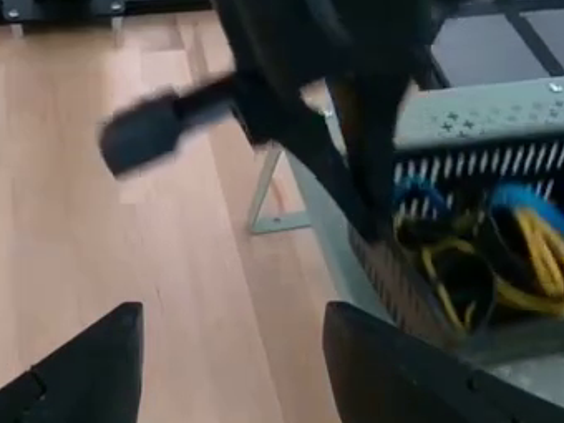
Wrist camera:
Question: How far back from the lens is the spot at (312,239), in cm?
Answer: 48.4 centimetres.

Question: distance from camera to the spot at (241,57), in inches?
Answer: It's 8.2 inches away.

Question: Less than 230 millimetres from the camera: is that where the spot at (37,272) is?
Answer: No

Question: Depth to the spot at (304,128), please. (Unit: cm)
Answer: 21.8 centimetres from the camera.

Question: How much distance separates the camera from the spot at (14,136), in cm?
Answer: It's roughly 47.2 centimetres from the lens.

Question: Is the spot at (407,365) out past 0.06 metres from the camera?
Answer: Yes

